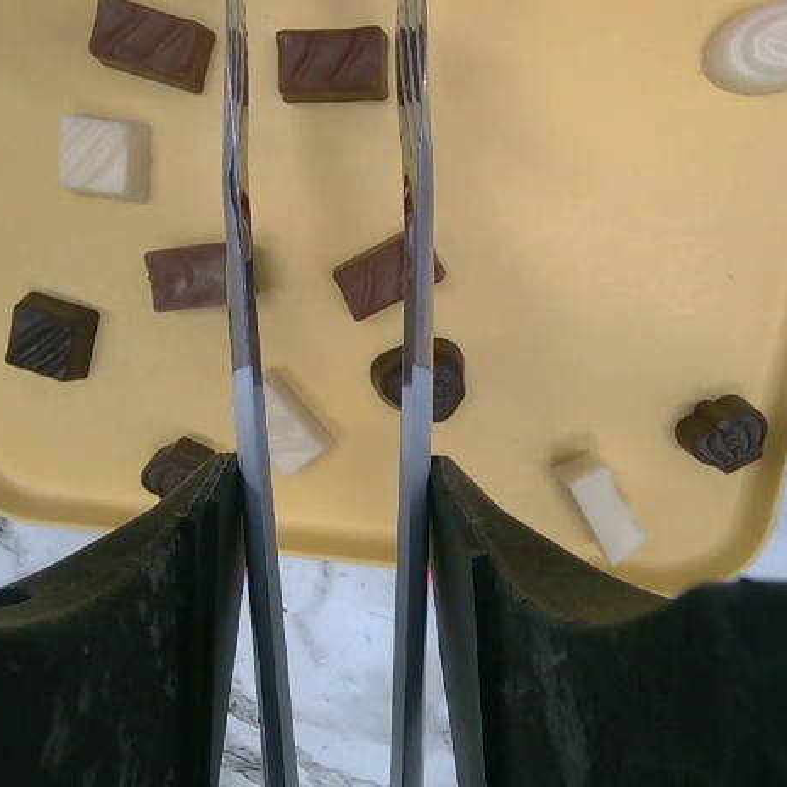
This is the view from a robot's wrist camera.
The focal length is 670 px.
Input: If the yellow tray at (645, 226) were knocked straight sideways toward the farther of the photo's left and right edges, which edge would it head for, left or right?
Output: left
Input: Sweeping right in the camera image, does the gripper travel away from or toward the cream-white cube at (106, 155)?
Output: away from
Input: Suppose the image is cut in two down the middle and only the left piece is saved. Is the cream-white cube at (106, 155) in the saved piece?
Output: yes
